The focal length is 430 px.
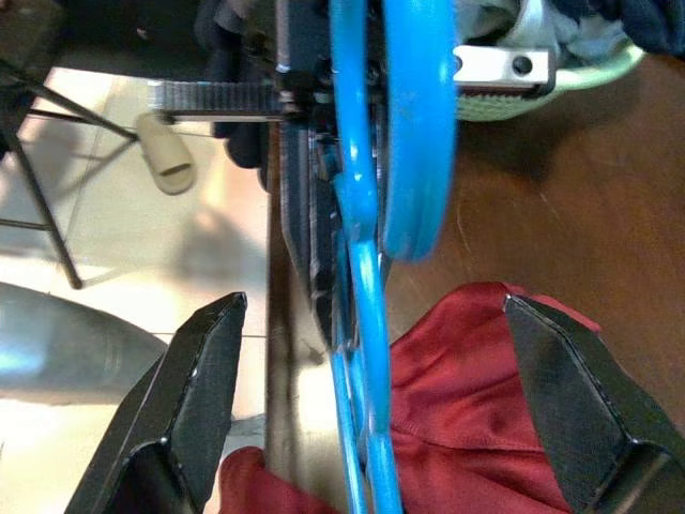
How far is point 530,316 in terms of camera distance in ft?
0.320

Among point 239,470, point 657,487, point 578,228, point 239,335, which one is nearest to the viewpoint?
point 657,487

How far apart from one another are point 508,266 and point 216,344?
0.858 feet

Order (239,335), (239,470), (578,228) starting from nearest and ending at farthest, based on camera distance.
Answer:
(239,335) → (239,470) → (578,228)

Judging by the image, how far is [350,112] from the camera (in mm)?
84

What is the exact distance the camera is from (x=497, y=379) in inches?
10.42

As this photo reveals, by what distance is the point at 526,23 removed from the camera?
249mm

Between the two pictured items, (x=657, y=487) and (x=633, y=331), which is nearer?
(x=657, y=487)

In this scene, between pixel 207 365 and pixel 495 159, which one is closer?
pixel 207 365

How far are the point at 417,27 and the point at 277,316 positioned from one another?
0.787 ft

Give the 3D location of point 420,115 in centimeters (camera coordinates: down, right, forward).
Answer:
(-2.0, 1.1, 6.2)

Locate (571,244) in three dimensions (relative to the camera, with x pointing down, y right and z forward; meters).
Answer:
(-0.006, 0.167, 0.318)

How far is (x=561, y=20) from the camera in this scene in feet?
0.839

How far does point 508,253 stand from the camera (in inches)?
12.27

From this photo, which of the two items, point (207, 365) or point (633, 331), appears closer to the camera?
point (207, 365)

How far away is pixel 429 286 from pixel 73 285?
1.010 metres

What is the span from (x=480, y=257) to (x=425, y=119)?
0.262m

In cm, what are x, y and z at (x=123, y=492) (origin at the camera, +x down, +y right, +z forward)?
(3.4, -3.1, 6.1)

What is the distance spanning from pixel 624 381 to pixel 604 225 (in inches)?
11.68

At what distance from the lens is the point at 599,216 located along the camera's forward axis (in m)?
0.332

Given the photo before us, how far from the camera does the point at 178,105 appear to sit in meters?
0.134

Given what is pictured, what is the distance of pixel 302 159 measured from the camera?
13.2cm

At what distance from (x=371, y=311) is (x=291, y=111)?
2.63 inches
